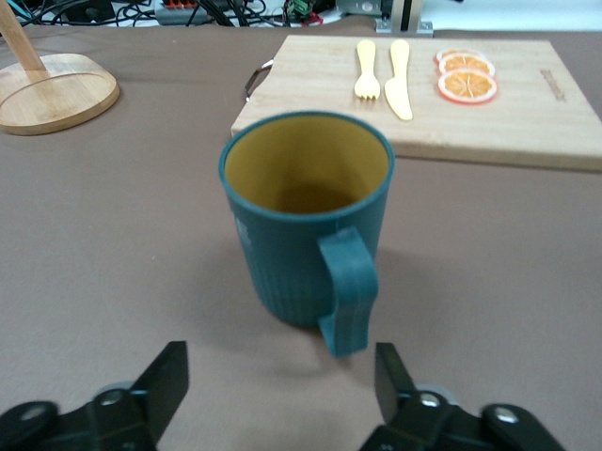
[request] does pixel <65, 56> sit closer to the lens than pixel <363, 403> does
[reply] No.
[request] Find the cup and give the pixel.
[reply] <307, 216>
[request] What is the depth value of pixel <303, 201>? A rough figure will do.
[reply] 24 centimetres.
